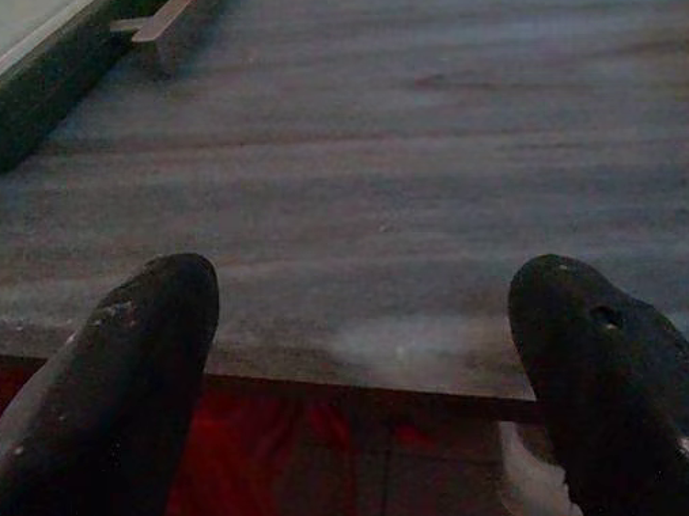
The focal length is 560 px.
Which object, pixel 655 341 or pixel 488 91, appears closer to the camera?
pixel 655 341

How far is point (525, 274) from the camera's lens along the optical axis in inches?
4.21

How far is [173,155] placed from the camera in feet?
0.57

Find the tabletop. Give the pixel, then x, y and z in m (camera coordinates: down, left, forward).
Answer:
(409, 159), at (-0.030, -0.020, 0.167)

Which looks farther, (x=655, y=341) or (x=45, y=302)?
(x=45, y=302)

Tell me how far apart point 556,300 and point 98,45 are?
0.636ft

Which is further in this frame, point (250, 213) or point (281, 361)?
point (250, 213)

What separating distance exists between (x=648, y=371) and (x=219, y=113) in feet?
0.53

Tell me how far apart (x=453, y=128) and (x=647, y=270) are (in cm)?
7.6

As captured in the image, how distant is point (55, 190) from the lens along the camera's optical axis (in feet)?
0.53

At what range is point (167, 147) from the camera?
177 mm

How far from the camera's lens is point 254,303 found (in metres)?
0.13

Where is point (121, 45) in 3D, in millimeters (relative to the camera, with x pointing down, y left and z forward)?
(-86, 90, 220)

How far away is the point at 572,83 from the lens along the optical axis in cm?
19.2

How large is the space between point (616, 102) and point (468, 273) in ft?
0.31

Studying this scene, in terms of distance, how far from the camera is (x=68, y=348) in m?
0.07

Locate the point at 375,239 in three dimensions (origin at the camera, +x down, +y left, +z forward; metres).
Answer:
(-0.005, -0.008, 0.142)

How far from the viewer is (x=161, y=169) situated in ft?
0.56
